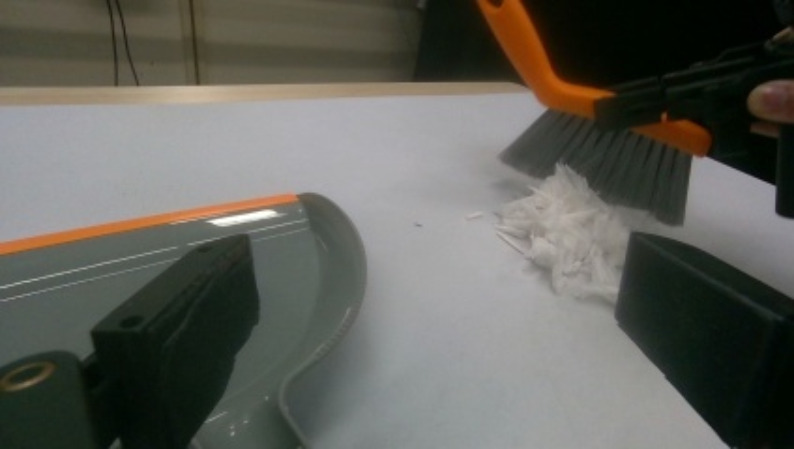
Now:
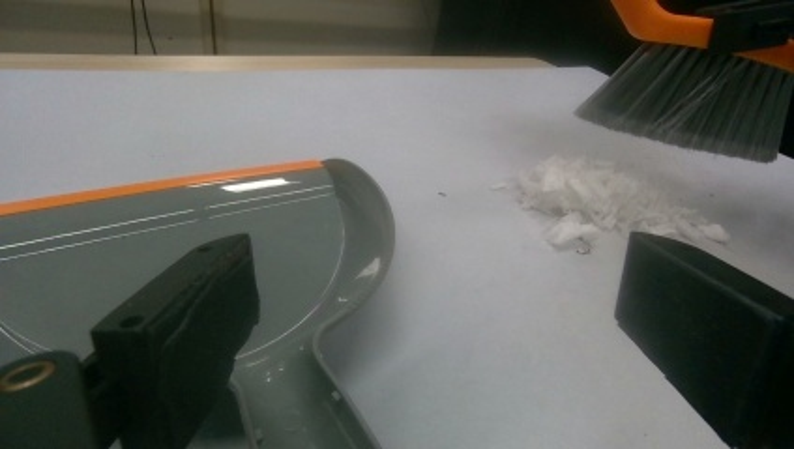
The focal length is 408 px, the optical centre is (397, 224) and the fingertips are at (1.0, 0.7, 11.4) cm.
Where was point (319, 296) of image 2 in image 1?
[291, 338]
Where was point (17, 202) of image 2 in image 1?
out of view
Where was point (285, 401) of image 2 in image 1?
out of view
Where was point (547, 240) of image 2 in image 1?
[523, 270]
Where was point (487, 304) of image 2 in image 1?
[463, 338]
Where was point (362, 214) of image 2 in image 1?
[336, 248]
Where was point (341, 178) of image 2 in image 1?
[316, 212]
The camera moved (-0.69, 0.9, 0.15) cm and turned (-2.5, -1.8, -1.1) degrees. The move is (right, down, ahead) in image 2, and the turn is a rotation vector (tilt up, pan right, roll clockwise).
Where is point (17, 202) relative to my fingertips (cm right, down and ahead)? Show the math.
Same point in image 1: out of view, so can't triangulate
Depth ≈ 18.8 cm
Right of the camera ≈ -17.7 cm
Down from the camera ≈ -1.0 cm
Offset = (right, down, depth) − fingertips = (-17.7, -1.0, 18.8) − (1.0, 0.7, 11.4) = (-18.7, -1.7, 7.4) cm
Is that point where the fingertips would close? no
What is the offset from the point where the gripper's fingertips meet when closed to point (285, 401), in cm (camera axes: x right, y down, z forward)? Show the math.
Same point in image 1: out of view, so can't triangulate
Depth ≈ 12.4 cm
Right of the camera = (x − centre x) × depth / focal length = (285 − 397) × 12.4 / 408 = -3.4 cm
Down from the camera = (y − centre y) × depth / focal length = (401 − 224) × 12.4 / 408 = 5.4 cm
Offset = (right, down, depth) − fingertips = (-3.4, 5.4, 12.4) − (1.0, 0.7, 11.4) = (-4.4, 4.7, 1.0) cm
Is that point where the fingertips would close? no
